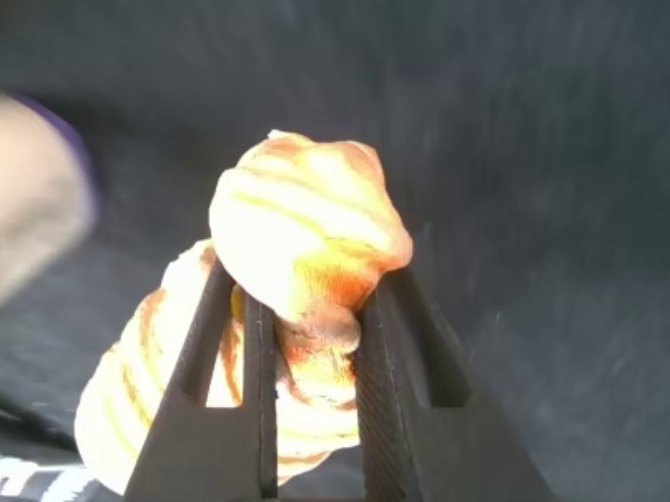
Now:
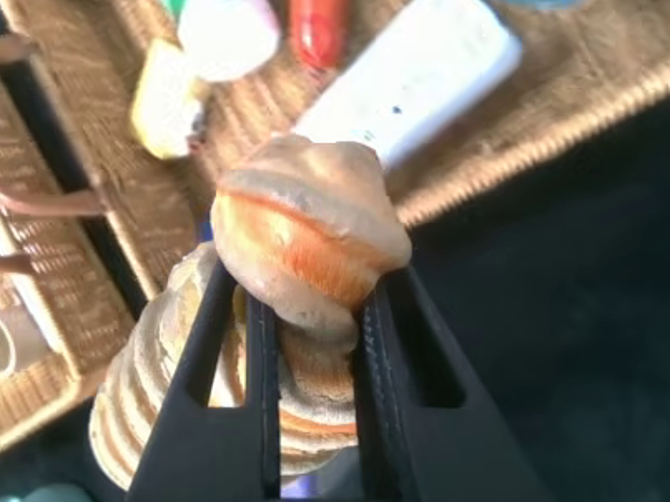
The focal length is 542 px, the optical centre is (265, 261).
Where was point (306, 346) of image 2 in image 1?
moved
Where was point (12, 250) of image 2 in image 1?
out of view
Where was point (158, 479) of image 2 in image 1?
on the gripper
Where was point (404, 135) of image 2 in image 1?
out of view
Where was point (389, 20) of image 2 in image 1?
out of view
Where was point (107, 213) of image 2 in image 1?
out of view
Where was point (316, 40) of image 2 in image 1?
out of view
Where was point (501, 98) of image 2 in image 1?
out of view
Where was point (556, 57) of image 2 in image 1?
out of view
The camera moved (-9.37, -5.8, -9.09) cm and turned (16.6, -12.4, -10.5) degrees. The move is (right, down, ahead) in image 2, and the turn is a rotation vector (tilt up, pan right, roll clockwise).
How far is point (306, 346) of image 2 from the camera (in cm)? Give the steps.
Match in image 1: it moved, so can't triangulate
Depth ≈ 10.8 cm
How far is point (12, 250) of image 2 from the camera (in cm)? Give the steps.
Match in image 1: out of view, so can't triangulate
Depth ≈ 37.3 cm
